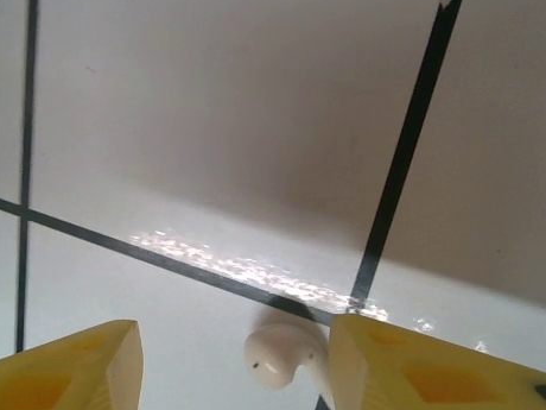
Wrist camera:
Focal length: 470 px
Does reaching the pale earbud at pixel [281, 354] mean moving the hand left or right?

Right

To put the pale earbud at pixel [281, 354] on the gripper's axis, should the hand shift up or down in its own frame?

Down

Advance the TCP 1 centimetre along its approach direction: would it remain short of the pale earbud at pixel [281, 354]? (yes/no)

Yes

